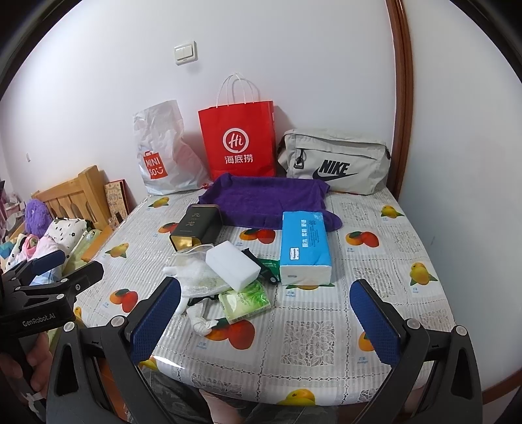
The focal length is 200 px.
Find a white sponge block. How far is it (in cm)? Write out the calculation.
Position in the image: (227, 261)
Opposite edges: (221, 277), (242, 252)
Size in the image = √((242 − 221)² + (277 − 252)²) = 33 px
Actual size ≈ 5.4 cm
Distance = focal length × actual size / size in the image = 200 × 5.4 / 33 = 32.7 cm
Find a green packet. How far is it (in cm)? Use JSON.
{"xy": [245, 304], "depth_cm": 29.5}
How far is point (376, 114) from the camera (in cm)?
60.0
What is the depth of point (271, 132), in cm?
59.5
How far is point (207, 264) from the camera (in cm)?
33.6
